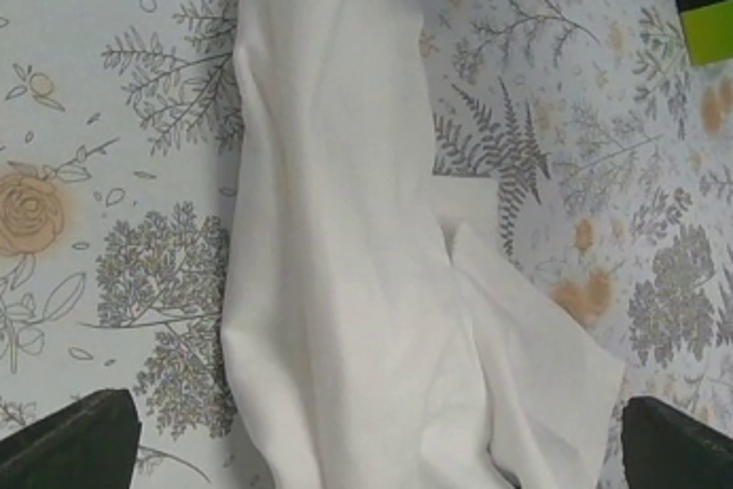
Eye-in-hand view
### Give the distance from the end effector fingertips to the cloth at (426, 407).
20.9 cm.

